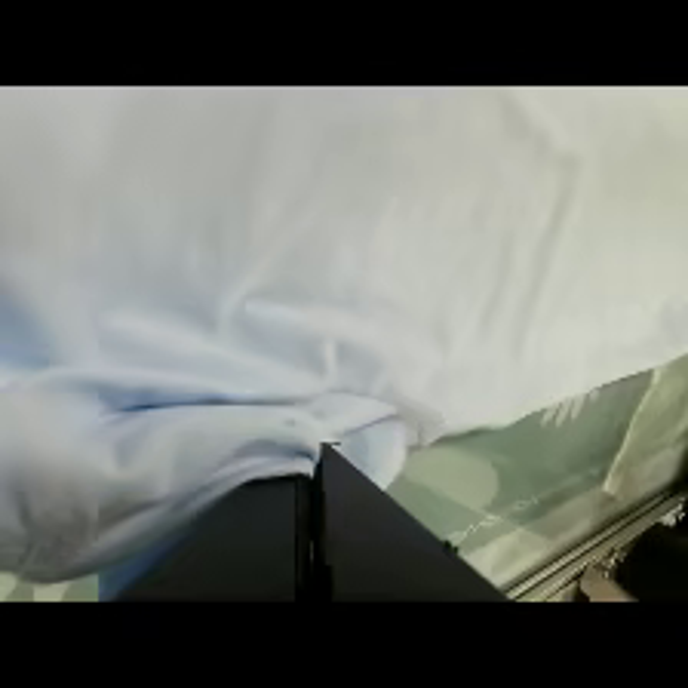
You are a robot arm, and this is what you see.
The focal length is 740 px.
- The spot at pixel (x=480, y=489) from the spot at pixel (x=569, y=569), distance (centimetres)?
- Roughly 20.8 cm in a straight line.
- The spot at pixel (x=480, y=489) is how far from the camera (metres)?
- It's 0.385 m away.
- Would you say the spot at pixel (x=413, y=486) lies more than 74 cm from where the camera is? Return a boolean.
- false
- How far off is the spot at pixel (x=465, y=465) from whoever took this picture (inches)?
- The spot at pixel (x=465, y=465) sits about 14.2 in away.
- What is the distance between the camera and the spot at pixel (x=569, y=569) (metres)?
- Looks like 0.545 m.
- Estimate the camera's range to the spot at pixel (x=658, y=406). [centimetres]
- Maybe 54.2 cm.
